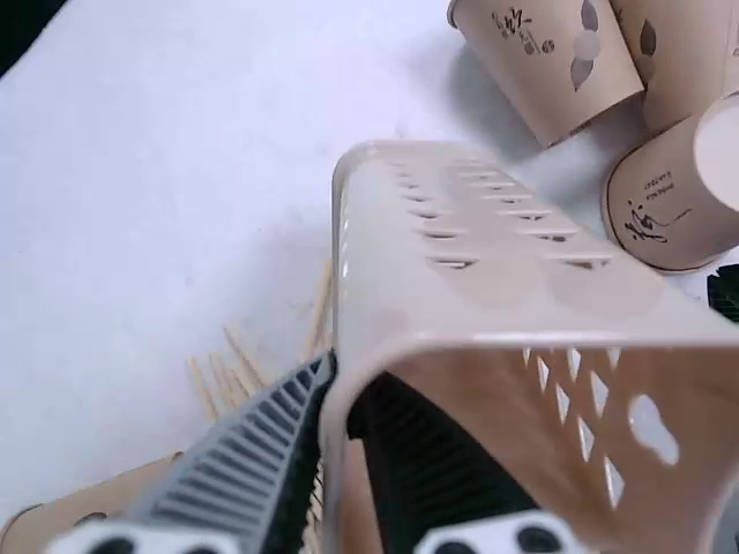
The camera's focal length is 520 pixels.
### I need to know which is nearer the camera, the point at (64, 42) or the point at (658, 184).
The point at (658, 184).

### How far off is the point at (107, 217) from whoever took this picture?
About 34cm.

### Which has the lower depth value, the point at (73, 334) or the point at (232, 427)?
The point at (232, 427).

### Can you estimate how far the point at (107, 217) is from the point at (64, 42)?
About 13cm.

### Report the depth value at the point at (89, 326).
About 33cm.

